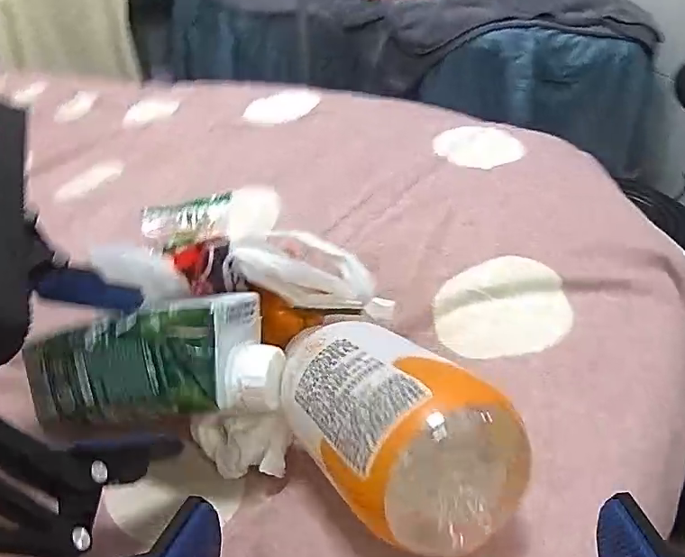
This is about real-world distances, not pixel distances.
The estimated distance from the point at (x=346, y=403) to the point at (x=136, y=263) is 15 cm.
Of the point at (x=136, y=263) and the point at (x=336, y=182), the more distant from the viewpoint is the point at (x=336, y=182).
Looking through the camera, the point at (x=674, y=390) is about 24 cm away.
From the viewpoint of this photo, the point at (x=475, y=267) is 28 cm away.
